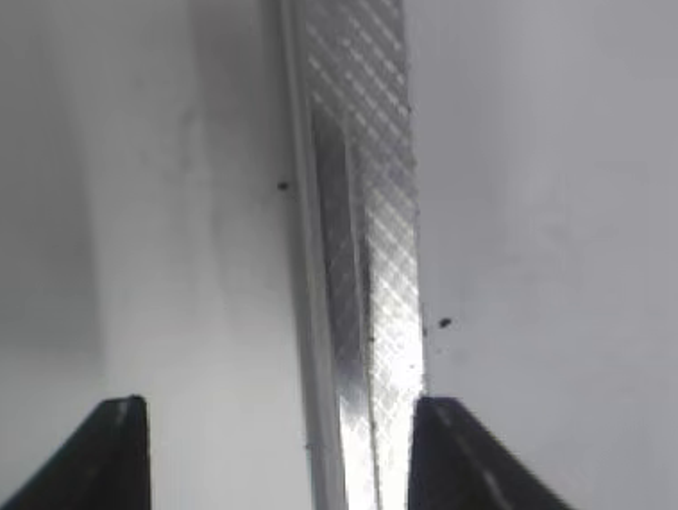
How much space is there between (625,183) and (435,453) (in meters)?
0.071

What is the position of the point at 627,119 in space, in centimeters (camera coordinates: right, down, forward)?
(4.7, -2.2, 15.0)

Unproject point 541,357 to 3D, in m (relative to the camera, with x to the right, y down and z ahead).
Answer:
(0.035, 0.018, 0.158)

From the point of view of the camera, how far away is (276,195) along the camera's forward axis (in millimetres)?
138

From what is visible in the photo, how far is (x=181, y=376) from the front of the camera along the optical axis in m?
0.143

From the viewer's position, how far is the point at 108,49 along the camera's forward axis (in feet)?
0.414

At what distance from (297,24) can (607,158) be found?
0.188ft

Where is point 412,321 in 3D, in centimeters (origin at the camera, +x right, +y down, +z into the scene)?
(1.2, 1.1, 14.7)

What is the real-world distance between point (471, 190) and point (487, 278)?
0.016 metres

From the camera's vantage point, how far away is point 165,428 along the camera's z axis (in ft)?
0.474

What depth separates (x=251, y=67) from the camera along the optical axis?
0.432 feet

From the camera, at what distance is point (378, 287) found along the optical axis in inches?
5.70

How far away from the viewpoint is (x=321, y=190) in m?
0.139

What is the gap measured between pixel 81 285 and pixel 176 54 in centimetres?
3.9

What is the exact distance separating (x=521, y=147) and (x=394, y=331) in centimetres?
3.6

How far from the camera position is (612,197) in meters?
0.153

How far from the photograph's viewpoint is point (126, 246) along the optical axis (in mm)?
135
